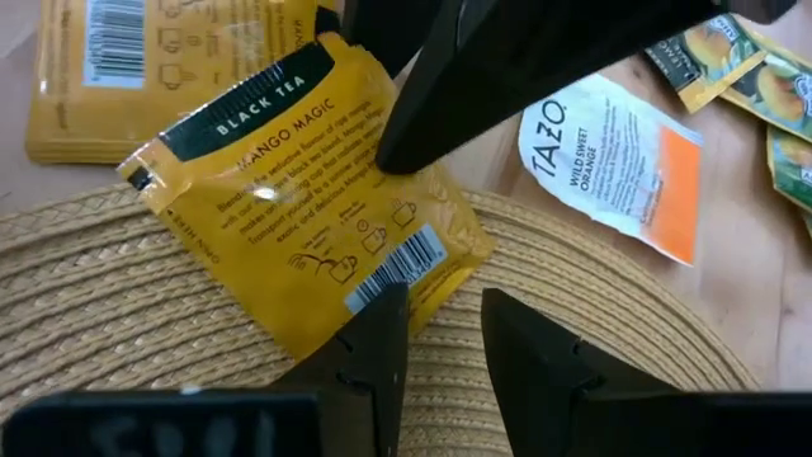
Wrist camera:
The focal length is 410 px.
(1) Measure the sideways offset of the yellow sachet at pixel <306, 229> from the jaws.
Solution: left 3.2 centimeters
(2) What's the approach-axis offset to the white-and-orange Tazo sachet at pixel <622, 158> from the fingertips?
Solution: about 4.4 centimeters
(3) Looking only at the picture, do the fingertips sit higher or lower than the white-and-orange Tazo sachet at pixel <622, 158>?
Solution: lower
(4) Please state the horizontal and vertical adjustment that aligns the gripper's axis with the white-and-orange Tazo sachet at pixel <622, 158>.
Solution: right 6.3 centimeters, then up 3.1 centimeters
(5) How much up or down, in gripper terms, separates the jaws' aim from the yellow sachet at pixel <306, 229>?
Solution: up 2.6 centimeters
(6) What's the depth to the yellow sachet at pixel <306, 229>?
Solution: about 8.9 centimeters
